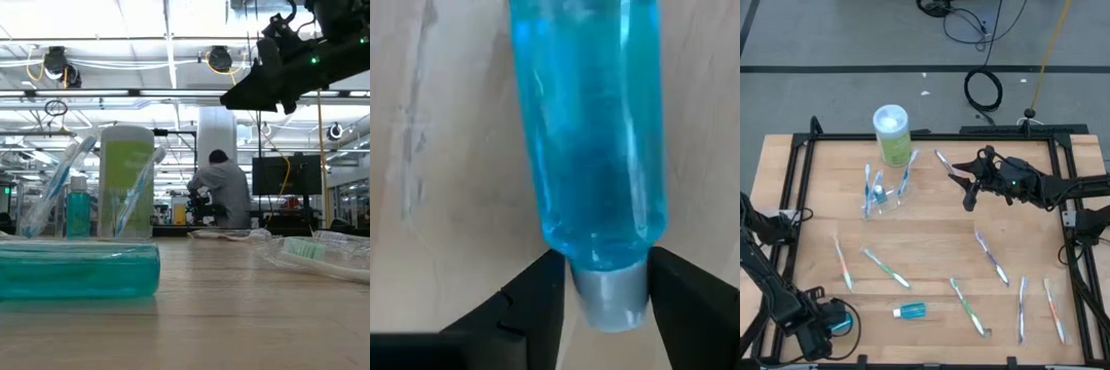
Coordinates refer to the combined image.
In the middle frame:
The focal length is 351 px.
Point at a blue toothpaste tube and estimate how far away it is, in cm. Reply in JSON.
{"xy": [592, 141], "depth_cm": 8.2}
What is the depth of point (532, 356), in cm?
6.4
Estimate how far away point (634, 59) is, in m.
0.077
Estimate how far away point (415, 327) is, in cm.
11.9
